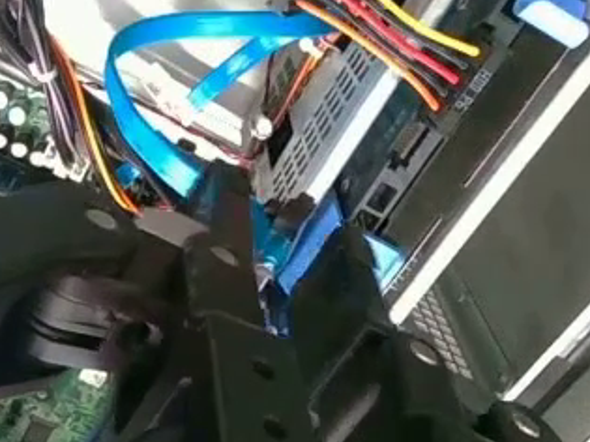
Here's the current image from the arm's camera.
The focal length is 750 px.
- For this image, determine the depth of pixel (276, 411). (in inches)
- approx. 3.3in
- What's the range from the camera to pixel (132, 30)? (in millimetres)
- approx. 195mm
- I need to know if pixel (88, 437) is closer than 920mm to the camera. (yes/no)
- yes
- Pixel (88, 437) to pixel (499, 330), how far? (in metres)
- approx. 0.234m
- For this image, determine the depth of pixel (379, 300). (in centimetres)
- approx. 13.8cm
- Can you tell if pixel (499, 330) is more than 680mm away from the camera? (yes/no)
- no
